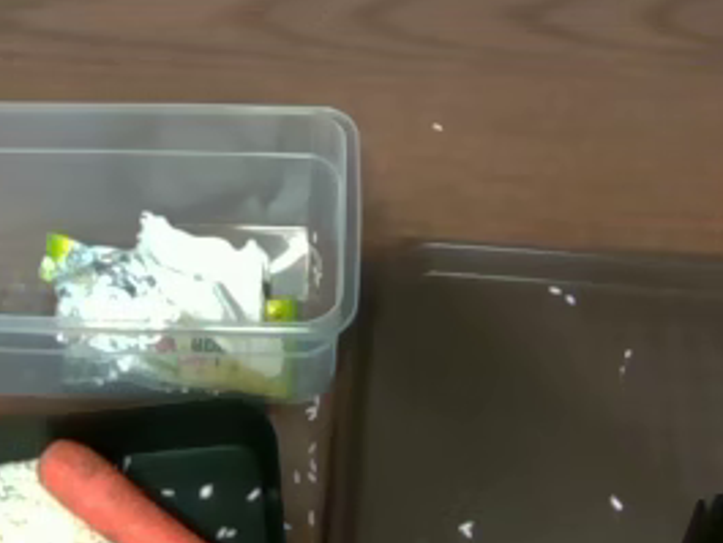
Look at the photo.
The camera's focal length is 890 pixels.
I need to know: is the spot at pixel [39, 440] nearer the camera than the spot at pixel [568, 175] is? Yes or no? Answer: yes
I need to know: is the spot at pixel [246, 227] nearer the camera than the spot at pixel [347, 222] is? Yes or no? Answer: no
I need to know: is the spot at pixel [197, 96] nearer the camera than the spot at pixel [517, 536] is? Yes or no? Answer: no
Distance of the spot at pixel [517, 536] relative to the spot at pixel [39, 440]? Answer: 24.0 cm
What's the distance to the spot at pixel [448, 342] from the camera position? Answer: 49.4 cm
